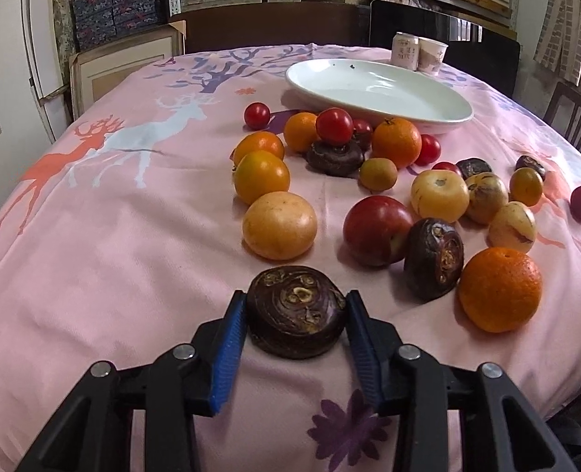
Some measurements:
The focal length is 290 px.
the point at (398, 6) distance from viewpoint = 92.7 centimeters
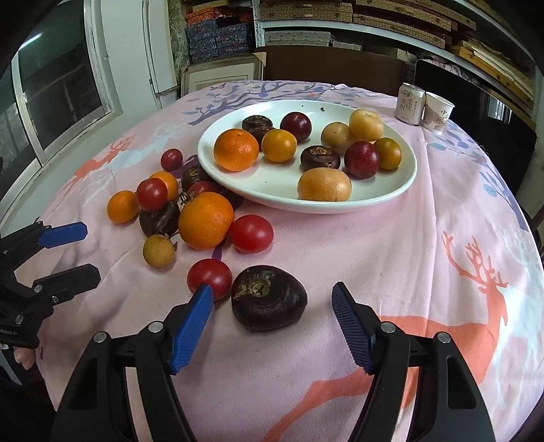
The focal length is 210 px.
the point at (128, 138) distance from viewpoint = 34.9 centimeters
